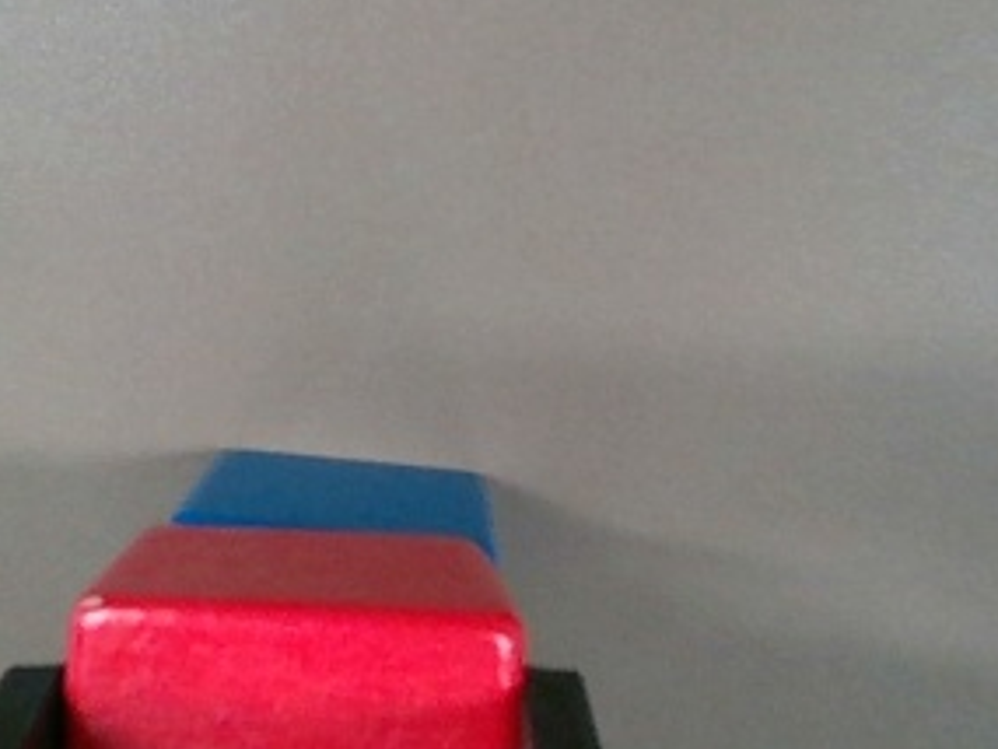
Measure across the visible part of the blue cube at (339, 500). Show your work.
Real size ≈ 4.9 cm
Endpoints: (198, 484), (490, 517)
Size in pixels = √((490 − 198)² + (517 − 484)²) = 294 px
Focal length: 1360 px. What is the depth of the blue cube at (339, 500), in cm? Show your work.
Depth = focal length × real size ÷ size in pixels = 1360 × 4.9 ÷ 294 = 22.7 cm
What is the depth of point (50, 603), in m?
0.24
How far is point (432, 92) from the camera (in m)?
0.24
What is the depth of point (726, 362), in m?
0.24
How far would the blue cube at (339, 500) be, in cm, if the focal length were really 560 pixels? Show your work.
Depth = focal length × real size ÷ size in pixels = 560 × 4.9 ÷ 294 = 9.3 cm
